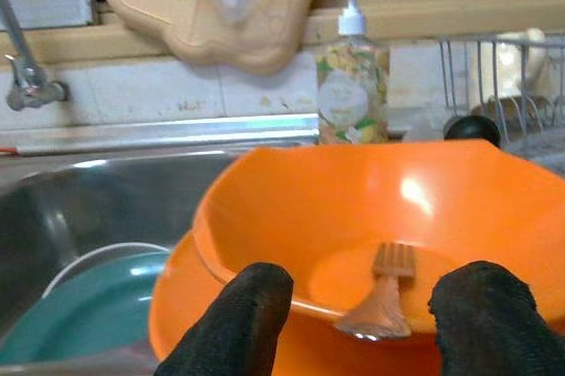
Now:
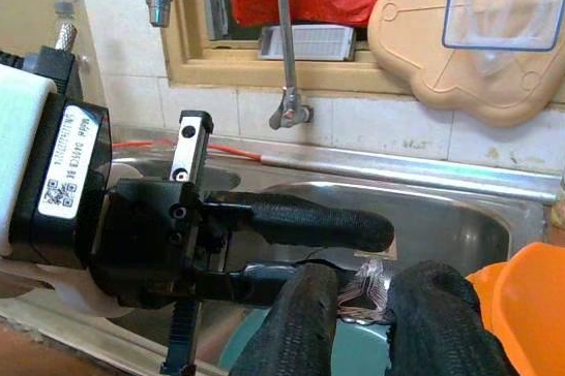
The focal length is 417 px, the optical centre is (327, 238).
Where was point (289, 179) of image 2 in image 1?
[50, 166]
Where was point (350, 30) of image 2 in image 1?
out of view
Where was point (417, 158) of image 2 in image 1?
[195, 120]
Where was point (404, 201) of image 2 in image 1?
[186, 163]
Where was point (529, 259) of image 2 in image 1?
[250, 164]
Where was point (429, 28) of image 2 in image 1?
out of view
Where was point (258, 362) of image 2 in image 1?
on the gripper
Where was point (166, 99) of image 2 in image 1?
out of view
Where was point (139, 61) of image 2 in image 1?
out of view
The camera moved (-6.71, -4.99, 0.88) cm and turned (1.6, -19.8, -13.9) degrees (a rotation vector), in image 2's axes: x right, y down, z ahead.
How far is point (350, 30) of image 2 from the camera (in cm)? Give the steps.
In image 1: out of view, so can't triangulate
Depth ≈ 64.7 cm
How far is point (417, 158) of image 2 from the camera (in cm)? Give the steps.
In image 1: (195, 120)
Lens distortion: small
Corrected for the turn = (195, 120) rotated by (-1.6, 19.8, 13.9) degrees = (371, 126)
Parallax in x = 371 − 417 = -46 px
Pixels from centre = 371 − 327 = 44 px
Depth = (focal length × move right − pixels from centre × move ahead) / parallax = (417 × (-6.71) − 44 × 0.88) / (-46) = (-2798.07 − 38.72) / (-46) = -2836.79 / (-46) = 61.7 cm
